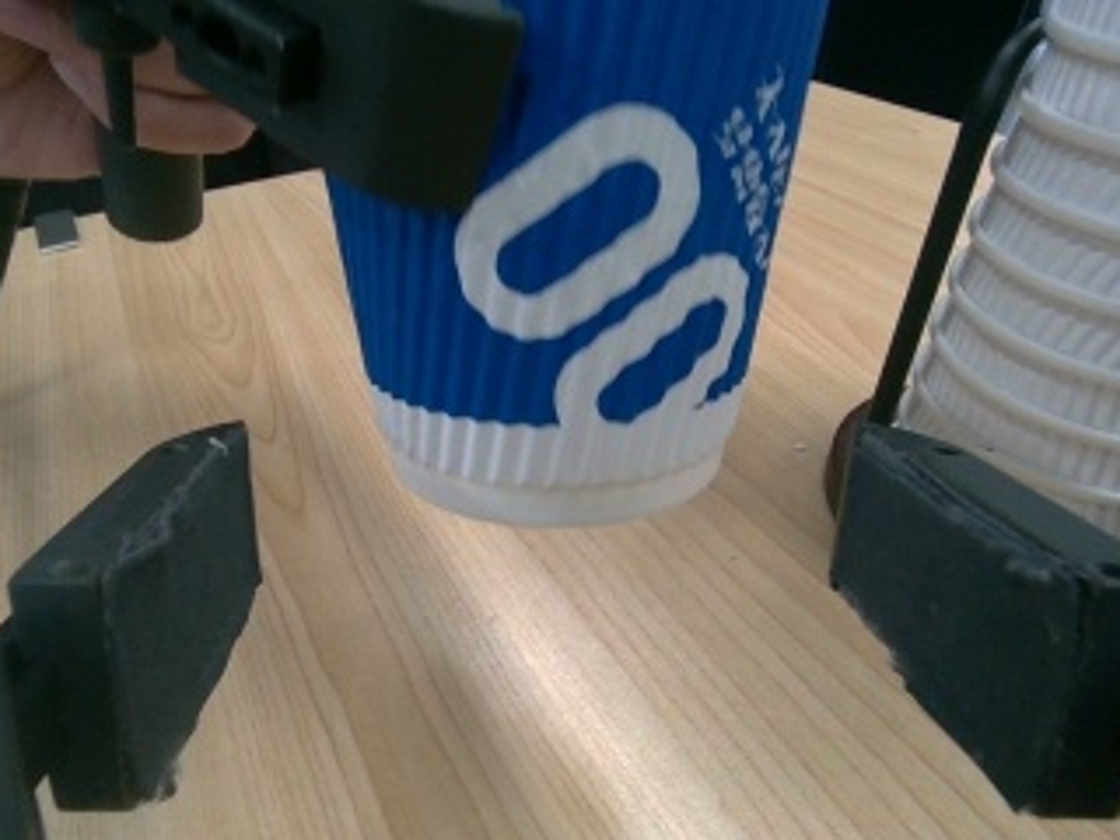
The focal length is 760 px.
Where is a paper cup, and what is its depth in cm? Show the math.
Position in the image: (558, 306)
Endpoints: (329, 189), (760, 283)
Size in pixels = √((760 − 329)² + (283 − 189)²) = 441 px
Real size ≈ 5.6 cm
Depth = focal length × real size / size in pixels = 760 × 5.6 / 441 = 9.7 cm
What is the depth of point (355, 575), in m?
0.22
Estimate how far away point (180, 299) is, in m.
0.36
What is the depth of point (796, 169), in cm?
44.2
